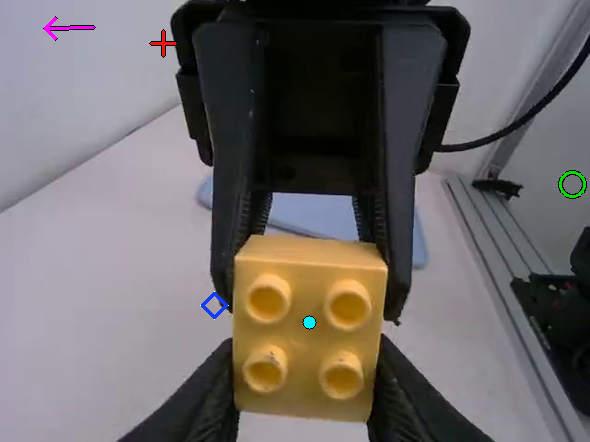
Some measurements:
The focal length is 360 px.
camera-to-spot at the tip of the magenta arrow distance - 45.2 cm
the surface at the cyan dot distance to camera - 7.6 cm
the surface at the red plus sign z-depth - 72.9 cm
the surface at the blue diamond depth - 40.6 cm
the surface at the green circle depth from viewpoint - 83.6 cm
